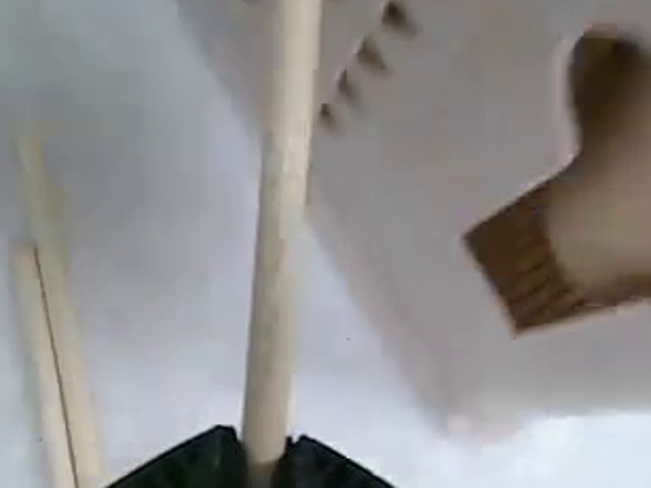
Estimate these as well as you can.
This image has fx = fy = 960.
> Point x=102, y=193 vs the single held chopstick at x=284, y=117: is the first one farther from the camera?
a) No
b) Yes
b) Yes
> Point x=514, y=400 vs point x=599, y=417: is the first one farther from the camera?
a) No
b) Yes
a) No
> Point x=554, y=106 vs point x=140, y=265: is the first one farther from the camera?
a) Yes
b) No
b) No
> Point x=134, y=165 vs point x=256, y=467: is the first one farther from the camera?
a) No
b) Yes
b) Yes
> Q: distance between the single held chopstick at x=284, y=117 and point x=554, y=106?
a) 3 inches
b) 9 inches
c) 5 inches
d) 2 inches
d) 2 inches
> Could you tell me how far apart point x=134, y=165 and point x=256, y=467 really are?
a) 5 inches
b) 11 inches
a) 5 inches
